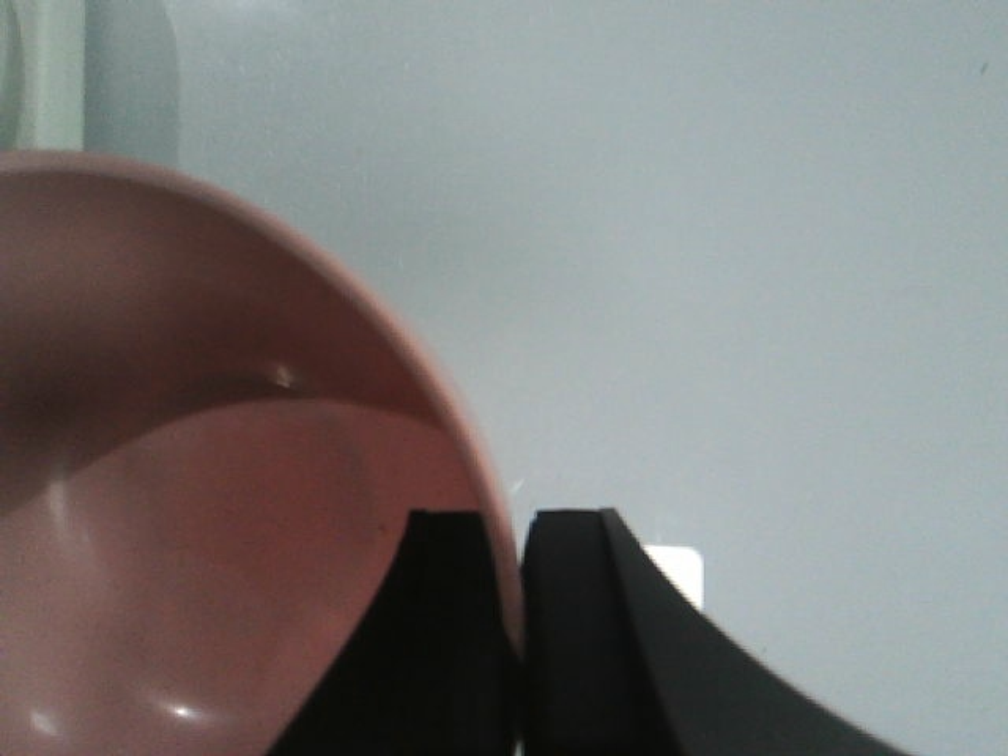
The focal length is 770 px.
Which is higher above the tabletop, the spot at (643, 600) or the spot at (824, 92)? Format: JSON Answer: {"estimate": "spot at (643, 600)"}
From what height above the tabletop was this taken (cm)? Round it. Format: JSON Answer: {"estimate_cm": 31}
